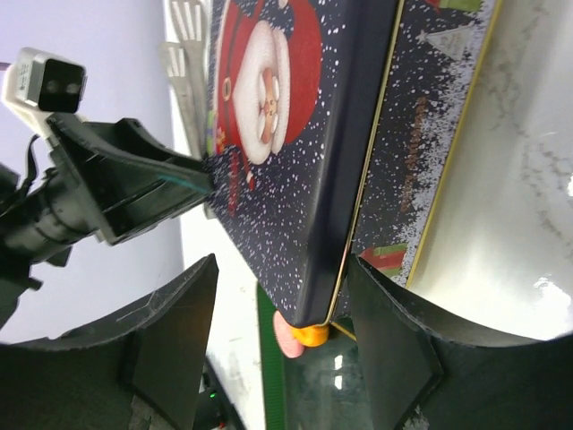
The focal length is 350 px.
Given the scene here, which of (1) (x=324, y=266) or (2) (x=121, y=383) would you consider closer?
(2) (x=121, y=383)

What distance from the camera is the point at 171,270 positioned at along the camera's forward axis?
32.56 inches

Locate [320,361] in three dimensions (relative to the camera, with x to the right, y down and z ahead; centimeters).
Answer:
(3.0, 11.9, 28.6)

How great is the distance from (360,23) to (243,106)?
9.7cm

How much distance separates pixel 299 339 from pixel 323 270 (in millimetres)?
153

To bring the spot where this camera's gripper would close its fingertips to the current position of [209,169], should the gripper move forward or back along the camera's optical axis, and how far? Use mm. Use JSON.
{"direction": "forward", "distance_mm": 110}

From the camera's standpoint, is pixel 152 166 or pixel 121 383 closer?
pixel 121 383

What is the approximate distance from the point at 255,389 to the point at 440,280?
35.9 centimetres

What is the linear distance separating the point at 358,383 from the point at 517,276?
0.144 meters

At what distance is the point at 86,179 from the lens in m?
0.245

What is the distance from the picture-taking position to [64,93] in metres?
0.281

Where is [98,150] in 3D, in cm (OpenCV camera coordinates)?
(-12.9, -4.5, 23.9)

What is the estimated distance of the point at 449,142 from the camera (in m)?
0.139

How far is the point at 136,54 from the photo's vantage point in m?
0.662

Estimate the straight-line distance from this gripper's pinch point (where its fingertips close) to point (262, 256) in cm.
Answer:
3.3

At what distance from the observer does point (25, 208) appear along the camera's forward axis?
280 mm

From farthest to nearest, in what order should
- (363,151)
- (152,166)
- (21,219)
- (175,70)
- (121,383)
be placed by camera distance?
(175,70)
(21,219)
(152,166)
(363,151)
(121,383)

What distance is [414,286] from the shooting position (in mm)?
192

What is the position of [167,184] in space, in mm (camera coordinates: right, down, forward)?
(-83, -22, 249)

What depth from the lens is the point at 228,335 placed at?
0.531 m

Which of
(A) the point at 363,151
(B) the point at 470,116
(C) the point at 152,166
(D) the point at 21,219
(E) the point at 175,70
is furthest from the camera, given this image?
(E) the point at 175,70

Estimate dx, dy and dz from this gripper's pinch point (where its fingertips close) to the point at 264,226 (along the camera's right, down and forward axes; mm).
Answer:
(-8, -16, 26)

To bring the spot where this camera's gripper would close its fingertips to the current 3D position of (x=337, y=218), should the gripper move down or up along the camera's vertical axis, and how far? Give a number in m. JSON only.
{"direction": "up", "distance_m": 0.020}

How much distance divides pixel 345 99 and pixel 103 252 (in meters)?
0.760

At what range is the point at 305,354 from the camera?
1.007ft

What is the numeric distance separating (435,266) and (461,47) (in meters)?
0.103
